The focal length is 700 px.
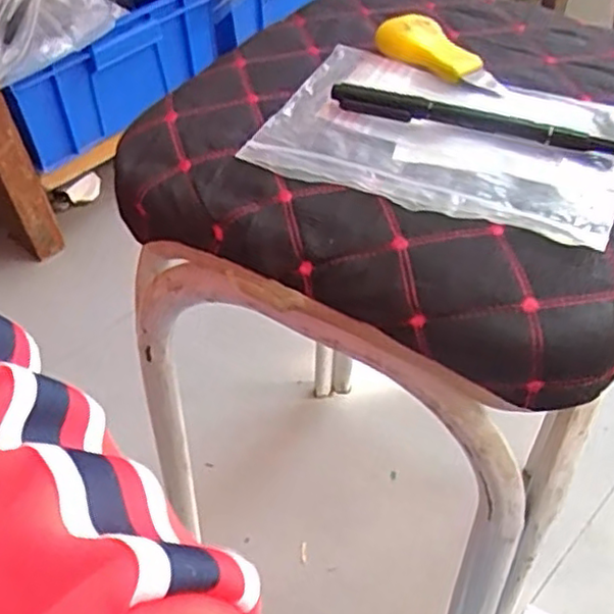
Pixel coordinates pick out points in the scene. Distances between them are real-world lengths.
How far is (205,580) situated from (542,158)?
24.9 centimetres

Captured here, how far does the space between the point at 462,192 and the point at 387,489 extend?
511 millimetres

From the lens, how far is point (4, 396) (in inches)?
8.25

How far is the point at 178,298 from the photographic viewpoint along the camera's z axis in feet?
1.25

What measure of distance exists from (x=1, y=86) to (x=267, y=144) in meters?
0.60

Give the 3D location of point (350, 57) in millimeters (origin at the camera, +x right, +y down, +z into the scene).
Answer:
(24, -138, 399)

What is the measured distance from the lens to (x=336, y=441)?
793 mm

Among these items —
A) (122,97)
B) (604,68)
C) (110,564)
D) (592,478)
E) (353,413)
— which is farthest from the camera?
(122,97)

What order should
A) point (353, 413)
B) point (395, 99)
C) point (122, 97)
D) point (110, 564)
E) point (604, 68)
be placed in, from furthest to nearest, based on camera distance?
point (122, 97)
point (353, 413)
point (604, 68)
point (395, 99)
point (110, 564)

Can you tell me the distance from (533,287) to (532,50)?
19.0 centimetres

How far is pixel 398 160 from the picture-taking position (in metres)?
0.33

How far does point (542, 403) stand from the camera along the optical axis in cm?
28.9

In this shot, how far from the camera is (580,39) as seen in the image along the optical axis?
0.41m

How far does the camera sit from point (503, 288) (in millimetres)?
273

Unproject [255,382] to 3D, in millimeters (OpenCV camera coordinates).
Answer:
(-63, 93, 858)

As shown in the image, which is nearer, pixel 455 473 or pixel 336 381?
pixel 455 473

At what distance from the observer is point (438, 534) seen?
726 millimetres

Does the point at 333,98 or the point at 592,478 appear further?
the point at 592,478

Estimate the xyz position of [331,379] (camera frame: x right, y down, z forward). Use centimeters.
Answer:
(2.9, 8.4, 80.5)

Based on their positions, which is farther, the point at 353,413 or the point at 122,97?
the point at 122,97

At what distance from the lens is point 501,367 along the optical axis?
27.9cm

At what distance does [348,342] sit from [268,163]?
9.0 cm

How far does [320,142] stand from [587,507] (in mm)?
535
